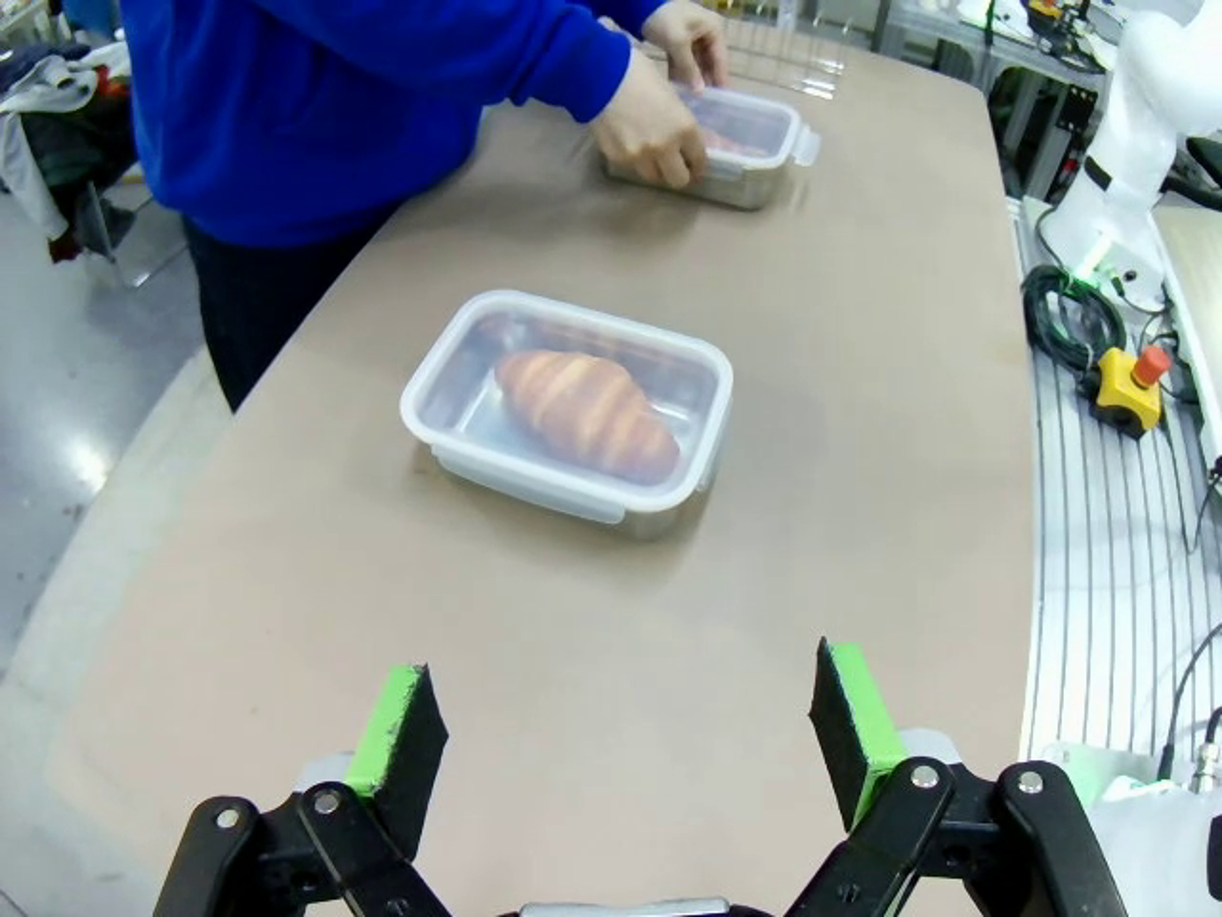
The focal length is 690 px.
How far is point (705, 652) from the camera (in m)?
0.40
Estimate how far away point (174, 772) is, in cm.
34.0
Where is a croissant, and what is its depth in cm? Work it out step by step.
Position in the image: (589, 409)
Opposite edges: (553, 453), (627, 372)
Size in the image = √((627 - 553)² + (453 - 372)²) = 110 px
Actual size ≈ 7.2 cm
Distance from the camera = focal length × actual size / size in the image = 690 × 7.2 / 110 = 45.2 cm
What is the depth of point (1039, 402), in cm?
68.0
